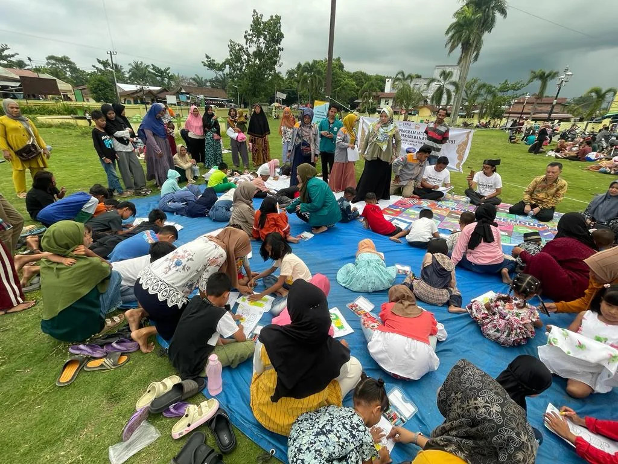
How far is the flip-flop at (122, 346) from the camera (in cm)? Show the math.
Edge pixels: (105, 346), (139, 347)
Physical size ~ 35.0 cm
Apparent size = sqrt((139 - 105)**2 + (347 - 346)**2) = 34 px
Focal length ~ 280 px
Depth = focal length * physical size / apparent size = 280 * 35.0 / 34 = 288.2 cm
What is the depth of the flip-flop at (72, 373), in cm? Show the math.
Edge pixels: (79, 355), (60, 386)
Physical size ~ 33.9 cm
Apparent size = sqrt((79 - 60)**2 + (386 - 355)**2) = 36 px
Depth = focal length * physical size / apparent size = 280 * 33.9 / 36 = 263.7 cm
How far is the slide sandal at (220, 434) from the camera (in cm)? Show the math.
Edge pixels: (214, 414), (232, 451)
Physical size ~ 31.6 cm
Apparent size = sqrt((232 - 214)**2 + (451 - 414)**2) = 41 px
Depth = focal length * physical size / apparent size = 280 * 31.6 / 41 = 215.8 cm
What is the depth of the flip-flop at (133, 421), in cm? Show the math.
Edge pixels: (149, 406), (121, 437)
Physical size ~ 31.1 cm
Apparent size = sqrt((149 - 121)**2 + (437 - 406)**2) = 42 px
Depth = focal length * physical size / apparent size = 280 * 31.1 / 42 = 207.3 cm
